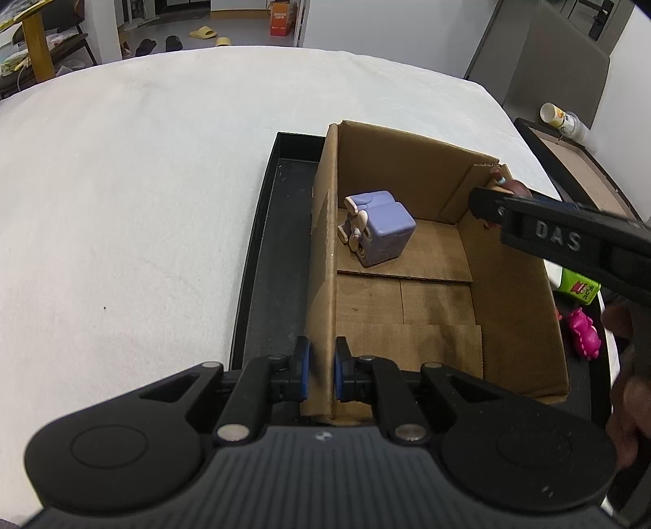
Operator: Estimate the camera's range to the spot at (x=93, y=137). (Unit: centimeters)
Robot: 31 centimeters
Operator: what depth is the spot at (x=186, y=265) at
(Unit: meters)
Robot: 0.24 meters
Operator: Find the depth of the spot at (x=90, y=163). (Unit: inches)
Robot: 11 inches
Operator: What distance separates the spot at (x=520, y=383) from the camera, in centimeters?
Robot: 17 centimeters
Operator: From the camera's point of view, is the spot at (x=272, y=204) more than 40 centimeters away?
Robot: no
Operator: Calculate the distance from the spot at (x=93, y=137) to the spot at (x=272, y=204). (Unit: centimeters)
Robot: 31 centimeters
